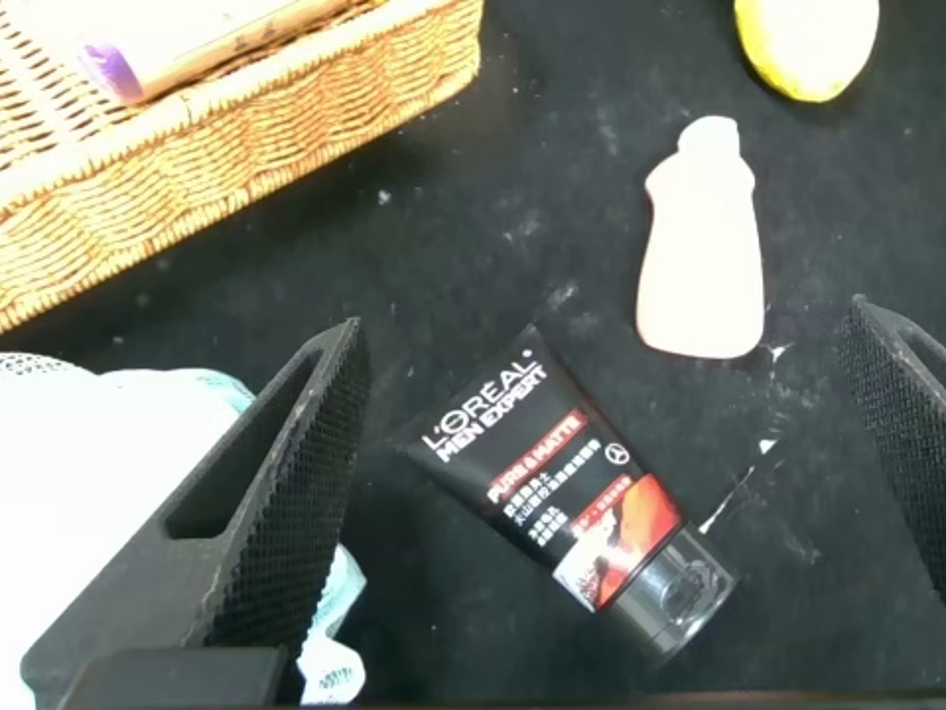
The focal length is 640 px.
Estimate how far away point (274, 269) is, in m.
0.26
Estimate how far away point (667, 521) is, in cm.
22.1
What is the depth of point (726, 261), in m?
0.27
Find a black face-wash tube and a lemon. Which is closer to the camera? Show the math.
Black face-wash tube: at (519, 446), depth: about 23.8 cm
Lemon: at (809, 38), depth: about 31.0 cm
Comparison: 23.8 < 31.0
Closer to the camera: black face-wash tube
